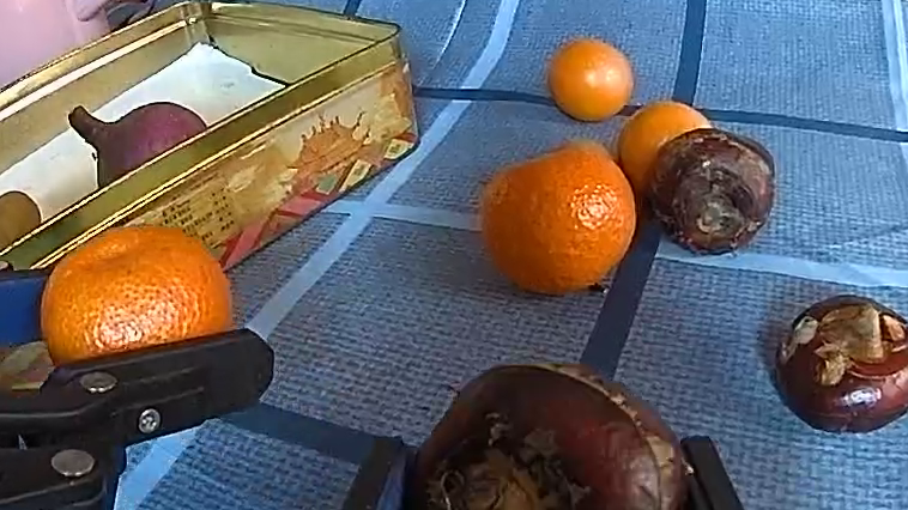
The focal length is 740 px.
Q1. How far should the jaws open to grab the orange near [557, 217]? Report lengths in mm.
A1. 46 millimeters.

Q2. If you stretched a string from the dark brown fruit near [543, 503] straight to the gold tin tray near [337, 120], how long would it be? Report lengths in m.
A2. 0.209 meters.

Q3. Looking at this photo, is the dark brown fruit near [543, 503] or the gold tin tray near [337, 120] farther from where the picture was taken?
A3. The gold tin tray.

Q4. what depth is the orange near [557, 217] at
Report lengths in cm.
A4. 20.6 centimeters.

